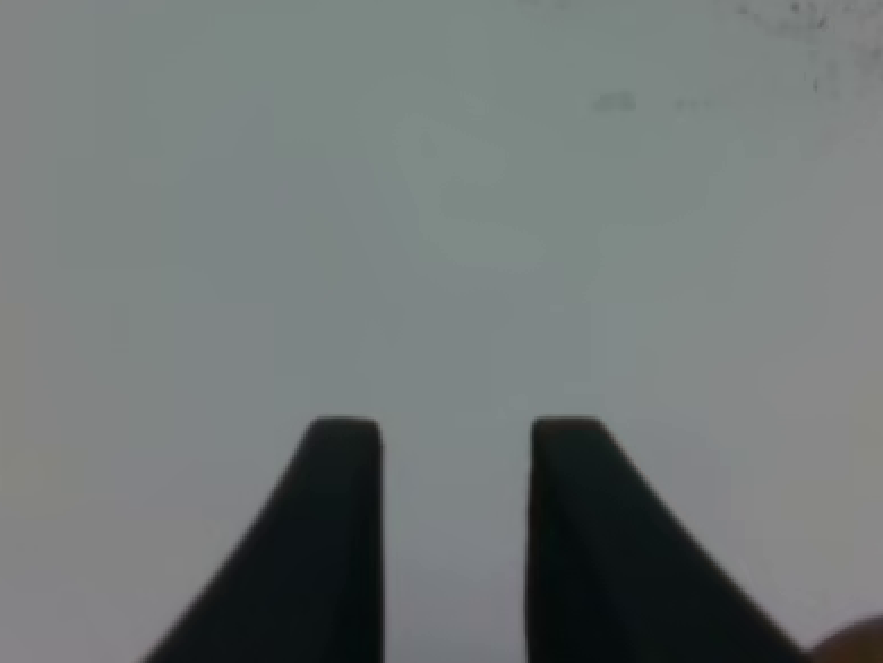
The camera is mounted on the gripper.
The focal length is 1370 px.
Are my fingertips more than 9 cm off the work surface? Yes.
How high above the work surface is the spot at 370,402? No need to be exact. 0 cm.
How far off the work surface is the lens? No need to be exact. 32 cm.
